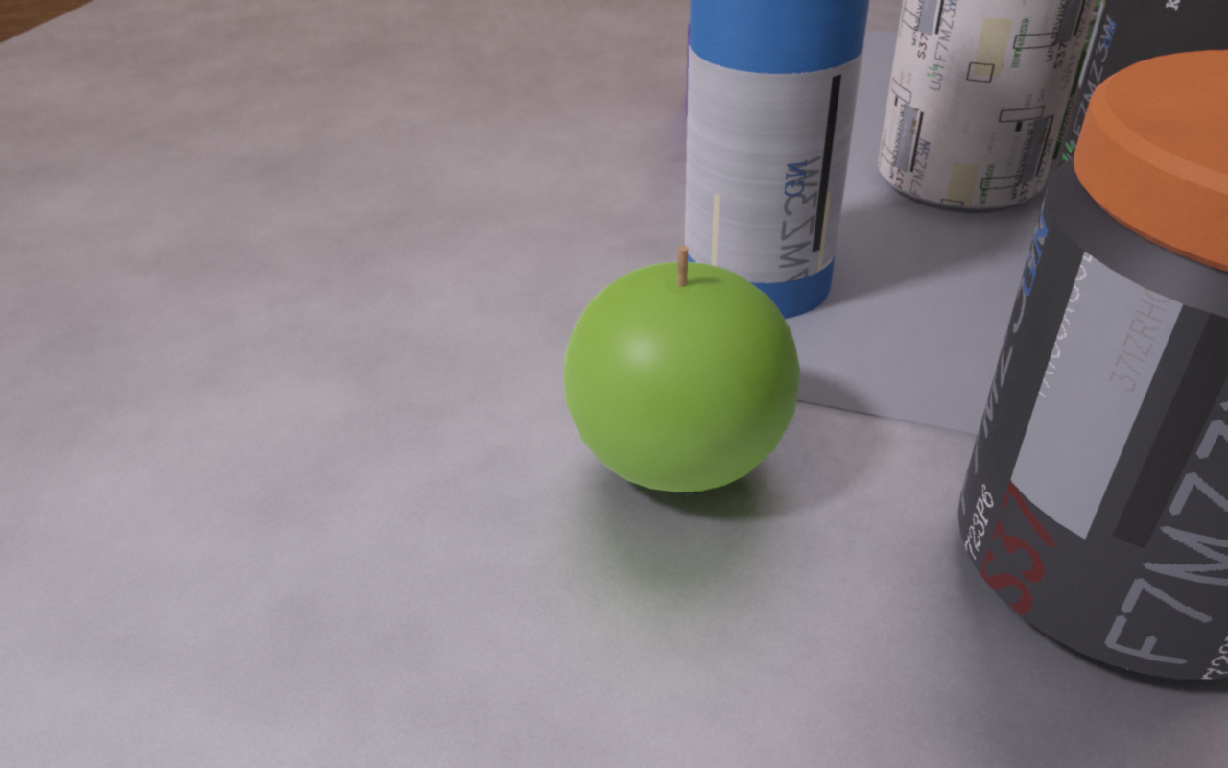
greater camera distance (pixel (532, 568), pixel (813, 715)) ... Pixel (532, 568).
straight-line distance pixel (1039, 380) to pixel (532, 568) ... 12 cm.
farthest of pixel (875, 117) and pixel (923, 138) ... Pixel (875, 117).
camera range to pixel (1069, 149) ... 29 cm.
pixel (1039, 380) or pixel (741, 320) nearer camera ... Pixel (1039, 380).
